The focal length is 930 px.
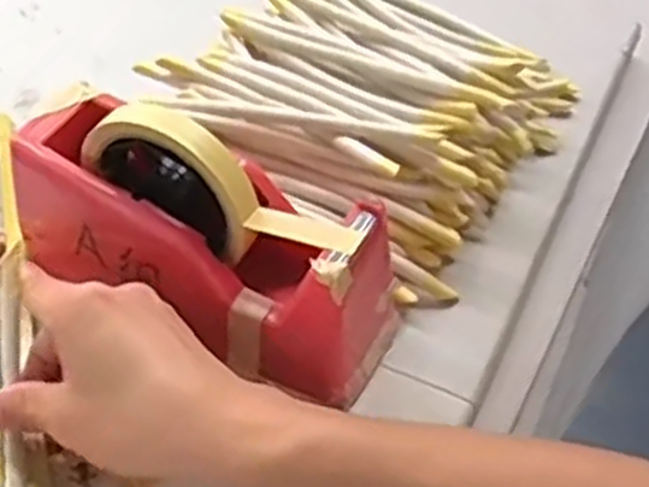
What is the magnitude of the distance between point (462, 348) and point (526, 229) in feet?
0.318

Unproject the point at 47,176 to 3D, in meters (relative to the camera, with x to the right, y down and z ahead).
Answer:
(-0.139, -0.034, 0.460)

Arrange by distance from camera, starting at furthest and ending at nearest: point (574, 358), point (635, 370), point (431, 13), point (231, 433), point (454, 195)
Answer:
point (635, 370), point (574, 358), point (431, 13), point (454, 195), point (231, 433)

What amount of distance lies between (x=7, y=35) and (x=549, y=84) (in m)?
0.387

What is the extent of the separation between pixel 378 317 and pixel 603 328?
0.759 metres

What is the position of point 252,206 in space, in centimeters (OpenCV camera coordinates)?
(-3.4, -1.7, 43.3)

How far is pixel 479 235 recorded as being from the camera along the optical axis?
1.798 ft

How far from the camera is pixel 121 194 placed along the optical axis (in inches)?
17.52

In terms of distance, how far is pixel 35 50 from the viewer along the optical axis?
0.658 metres

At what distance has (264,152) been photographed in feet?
1.765

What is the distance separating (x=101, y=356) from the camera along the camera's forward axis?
1.242 ft

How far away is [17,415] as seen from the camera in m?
0.417

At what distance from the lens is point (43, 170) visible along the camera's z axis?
0.459m

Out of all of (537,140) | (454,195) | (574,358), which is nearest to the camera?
(454,195)

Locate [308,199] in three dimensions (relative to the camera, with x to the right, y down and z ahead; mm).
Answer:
(-9, -25, 532)

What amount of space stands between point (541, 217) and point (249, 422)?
0.259 m

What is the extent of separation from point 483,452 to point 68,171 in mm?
234

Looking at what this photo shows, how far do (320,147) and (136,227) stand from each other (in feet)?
0.422

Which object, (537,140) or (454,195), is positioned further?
(537,140)

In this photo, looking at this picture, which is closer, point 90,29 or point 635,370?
point 90,29

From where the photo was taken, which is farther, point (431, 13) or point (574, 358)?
point (574, 358)

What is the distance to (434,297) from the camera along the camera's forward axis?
0.514 meters

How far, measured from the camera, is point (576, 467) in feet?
1.296
